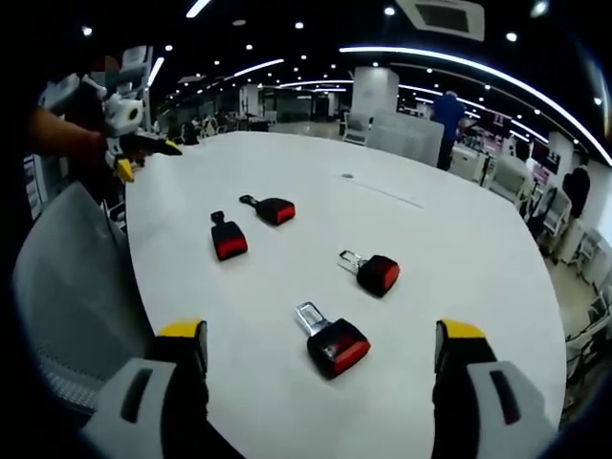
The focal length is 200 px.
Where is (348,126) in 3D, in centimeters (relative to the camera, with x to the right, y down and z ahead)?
(56.1, -170.1, 284.3)

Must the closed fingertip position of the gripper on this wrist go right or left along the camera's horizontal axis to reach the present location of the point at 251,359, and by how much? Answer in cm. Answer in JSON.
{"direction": "left", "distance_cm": 6.5}

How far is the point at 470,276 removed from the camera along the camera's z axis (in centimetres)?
26.2

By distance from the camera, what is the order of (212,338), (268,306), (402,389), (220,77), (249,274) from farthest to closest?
(220,77) → (249,274) → (268,306) → (212,338) → (402,389)

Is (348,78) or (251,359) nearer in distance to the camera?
(251,359)

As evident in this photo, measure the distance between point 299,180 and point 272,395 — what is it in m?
0.52

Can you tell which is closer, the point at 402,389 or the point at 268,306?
the point at 402,389

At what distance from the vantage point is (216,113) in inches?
204.19

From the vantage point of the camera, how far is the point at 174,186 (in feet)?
1.73

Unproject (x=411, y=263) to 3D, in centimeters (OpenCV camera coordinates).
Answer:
(15.7, 4.7, 29.3)

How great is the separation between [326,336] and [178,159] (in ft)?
3.73

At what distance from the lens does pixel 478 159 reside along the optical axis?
6.538ft

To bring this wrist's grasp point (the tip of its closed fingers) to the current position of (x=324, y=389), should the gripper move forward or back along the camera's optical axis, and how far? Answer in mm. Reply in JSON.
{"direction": "forward", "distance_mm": 20}

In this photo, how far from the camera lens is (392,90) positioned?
4.18 metres

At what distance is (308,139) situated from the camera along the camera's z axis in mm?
1181

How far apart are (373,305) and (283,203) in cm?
24.1

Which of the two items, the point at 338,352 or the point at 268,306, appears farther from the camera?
the point at 268,306

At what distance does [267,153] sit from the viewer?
841 mm

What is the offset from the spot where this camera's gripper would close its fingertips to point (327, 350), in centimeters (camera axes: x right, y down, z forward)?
(0.9, 4.3, 3.3)

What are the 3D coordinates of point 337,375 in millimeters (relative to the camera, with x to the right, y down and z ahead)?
(22, 132, 154)

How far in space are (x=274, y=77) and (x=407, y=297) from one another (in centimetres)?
749.8

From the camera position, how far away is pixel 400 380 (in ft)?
0.49

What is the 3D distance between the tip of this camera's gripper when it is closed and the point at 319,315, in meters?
0.09

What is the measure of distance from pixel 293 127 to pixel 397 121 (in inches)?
202.32

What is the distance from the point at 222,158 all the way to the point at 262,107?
636.5cm

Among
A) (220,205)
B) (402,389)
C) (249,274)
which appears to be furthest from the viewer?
(220,205)

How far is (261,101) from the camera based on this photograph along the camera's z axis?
18.412 ft
